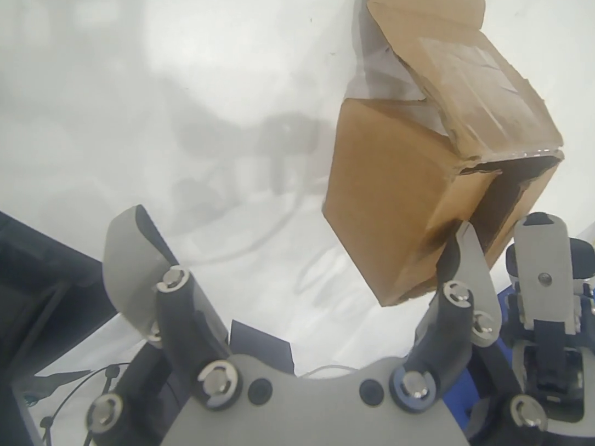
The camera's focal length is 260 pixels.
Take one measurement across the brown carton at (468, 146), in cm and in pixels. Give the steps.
Actual size ≈ 10.6 cm
Endpoints: (338, 121), (557, 164)
Size in pixels = √((557 - 338)² + (164 - 121)²) = 223 px
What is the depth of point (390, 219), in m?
0.125
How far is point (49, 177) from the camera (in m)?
0.109
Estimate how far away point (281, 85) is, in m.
0.125
